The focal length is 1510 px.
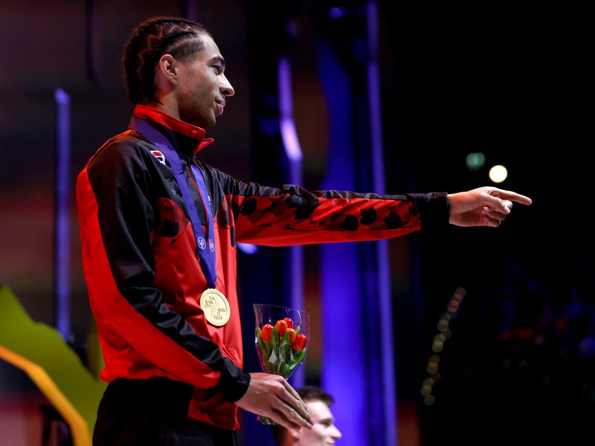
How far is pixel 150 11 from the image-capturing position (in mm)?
8188

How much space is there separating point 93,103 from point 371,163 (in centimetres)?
346

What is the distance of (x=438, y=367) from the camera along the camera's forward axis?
779 inches

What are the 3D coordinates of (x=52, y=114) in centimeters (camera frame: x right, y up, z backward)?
(-117, 52, -723)

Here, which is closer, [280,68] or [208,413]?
[208,413]

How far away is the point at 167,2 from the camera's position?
834cm

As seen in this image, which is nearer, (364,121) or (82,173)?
(82,173)

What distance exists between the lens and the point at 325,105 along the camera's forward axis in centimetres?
1065

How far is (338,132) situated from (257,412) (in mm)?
7779

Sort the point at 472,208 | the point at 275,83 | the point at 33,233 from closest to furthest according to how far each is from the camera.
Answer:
the point at 472,208
the point at 33,233
the point at 275,83

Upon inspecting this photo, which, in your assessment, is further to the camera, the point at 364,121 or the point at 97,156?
the point at 364,121

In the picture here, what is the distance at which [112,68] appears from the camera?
25.5 ft

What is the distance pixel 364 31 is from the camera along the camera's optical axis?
10914mm

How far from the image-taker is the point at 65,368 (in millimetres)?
6778

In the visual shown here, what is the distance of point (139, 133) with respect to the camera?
3.50 meters

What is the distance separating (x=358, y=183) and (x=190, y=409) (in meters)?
7.63

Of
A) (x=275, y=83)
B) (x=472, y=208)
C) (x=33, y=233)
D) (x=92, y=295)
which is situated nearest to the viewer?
(x=92, y=295)

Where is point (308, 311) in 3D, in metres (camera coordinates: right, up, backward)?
(0.07, -0.58, -9.94)

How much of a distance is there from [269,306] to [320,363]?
254 inches

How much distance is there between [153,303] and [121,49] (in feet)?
16.7

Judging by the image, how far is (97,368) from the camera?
23.2 feet

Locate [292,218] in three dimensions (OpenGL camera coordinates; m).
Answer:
(-0.01, 0.01, -4.13)

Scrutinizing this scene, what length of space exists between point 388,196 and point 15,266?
2894 mm
